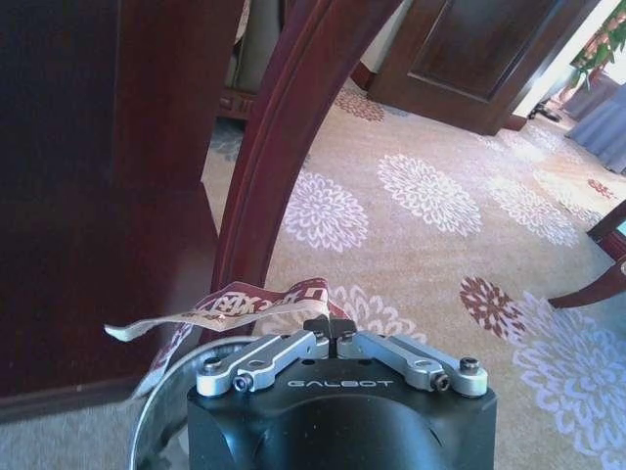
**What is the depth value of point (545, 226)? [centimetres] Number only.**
161.9

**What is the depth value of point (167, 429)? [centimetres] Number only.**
47.1

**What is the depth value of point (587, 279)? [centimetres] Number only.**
142.4

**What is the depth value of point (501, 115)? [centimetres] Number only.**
210.6

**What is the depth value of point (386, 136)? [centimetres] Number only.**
163.7

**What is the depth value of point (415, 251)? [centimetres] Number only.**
112.8

